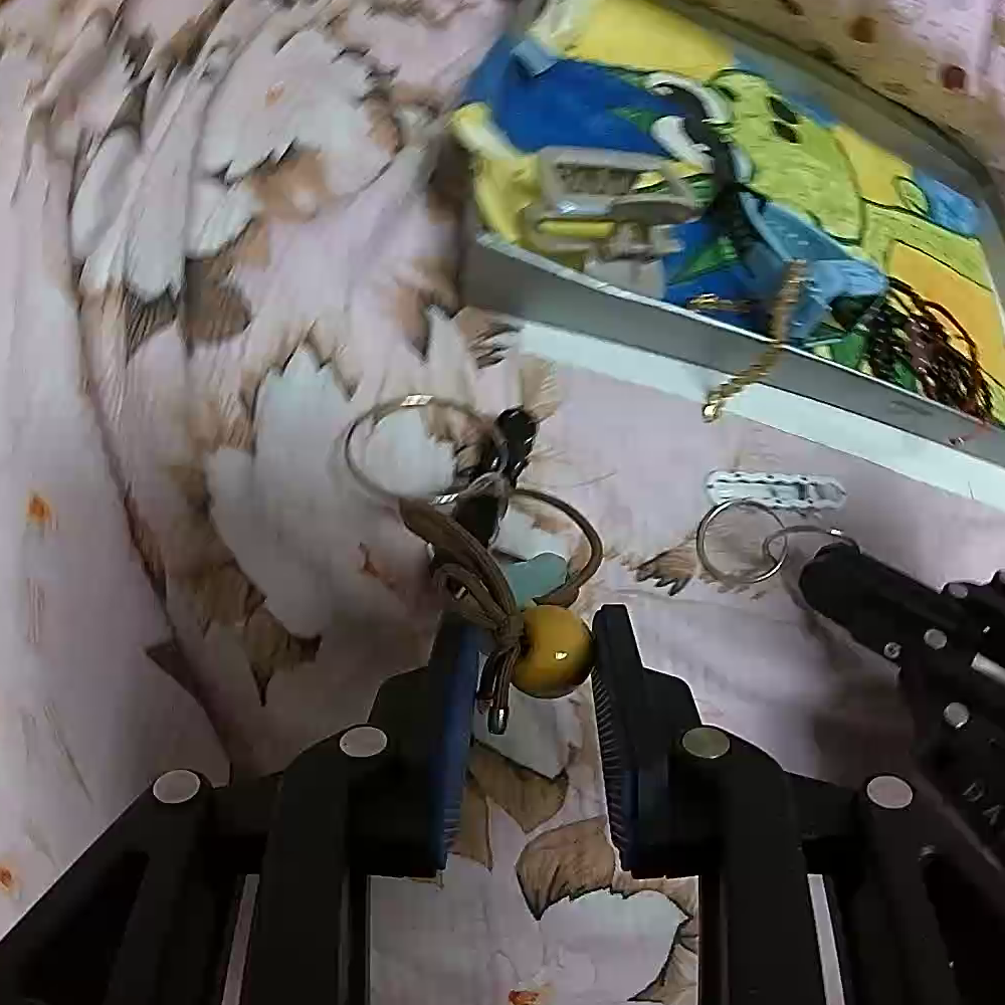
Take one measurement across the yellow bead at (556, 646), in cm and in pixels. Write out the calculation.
Physical size: about 1.8 cm
Edges: (547, 698), (563, 607)
Size in the image = sqrt((563 - 547)^2 + (698 - 607)^2) = 92 px
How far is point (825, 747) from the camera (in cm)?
16.6
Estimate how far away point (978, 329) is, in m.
0.287
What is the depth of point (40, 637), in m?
0.114
